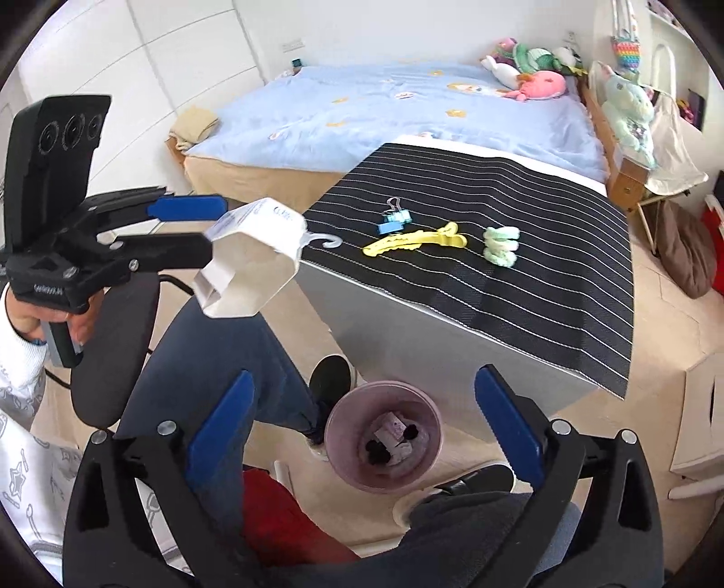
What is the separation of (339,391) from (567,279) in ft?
1.83

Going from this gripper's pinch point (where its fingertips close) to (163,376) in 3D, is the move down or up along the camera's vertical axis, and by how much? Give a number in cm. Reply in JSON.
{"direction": "down", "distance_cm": 5.0}

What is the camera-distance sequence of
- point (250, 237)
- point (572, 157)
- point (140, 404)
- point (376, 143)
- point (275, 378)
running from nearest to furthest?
point (250, 237), point (140, 404), point (275, 378), point (572, 157), point (376, 143)

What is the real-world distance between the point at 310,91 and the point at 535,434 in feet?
5.48

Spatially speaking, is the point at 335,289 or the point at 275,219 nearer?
the point at 275,219

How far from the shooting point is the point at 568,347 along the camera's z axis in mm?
187

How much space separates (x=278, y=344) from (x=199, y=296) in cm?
23.7

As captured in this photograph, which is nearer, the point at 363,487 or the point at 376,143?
the point at 363,487

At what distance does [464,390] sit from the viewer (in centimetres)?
34.8

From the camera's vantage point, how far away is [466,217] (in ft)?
0.98

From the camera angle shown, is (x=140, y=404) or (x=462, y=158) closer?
(x=140, y=404)

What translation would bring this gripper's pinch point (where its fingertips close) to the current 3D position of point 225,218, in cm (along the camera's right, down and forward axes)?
(-8.3, -8.1, 1.9)

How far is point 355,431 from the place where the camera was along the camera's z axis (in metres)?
0.57

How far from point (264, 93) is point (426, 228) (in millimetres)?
1617

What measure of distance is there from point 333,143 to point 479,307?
0.63m

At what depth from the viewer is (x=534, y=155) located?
407 millimetres

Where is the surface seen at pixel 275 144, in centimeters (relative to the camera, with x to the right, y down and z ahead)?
(-27.6, -48.1, 77.6)

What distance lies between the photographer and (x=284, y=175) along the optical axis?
0.81 metres

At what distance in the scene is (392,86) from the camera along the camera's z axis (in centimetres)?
99.4

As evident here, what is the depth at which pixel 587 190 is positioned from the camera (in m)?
0.29

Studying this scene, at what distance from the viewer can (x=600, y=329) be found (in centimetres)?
18.4

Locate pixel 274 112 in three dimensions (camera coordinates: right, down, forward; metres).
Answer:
(-0.410, -0.855, 1.071)

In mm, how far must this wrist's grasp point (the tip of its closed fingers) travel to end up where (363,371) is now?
530

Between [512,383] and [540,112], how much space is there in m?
0.92

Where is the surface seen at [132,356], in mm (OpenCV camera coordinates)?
(-391, 107, 349)

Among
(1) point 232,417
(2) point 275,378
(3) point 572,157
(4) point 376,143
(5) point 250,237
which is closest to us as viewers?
(1) point 232,417

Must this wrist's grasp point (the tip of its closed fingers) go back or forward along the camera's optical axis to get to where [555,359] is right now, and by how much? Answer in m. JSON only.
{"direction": "forward", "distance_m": 0.057}
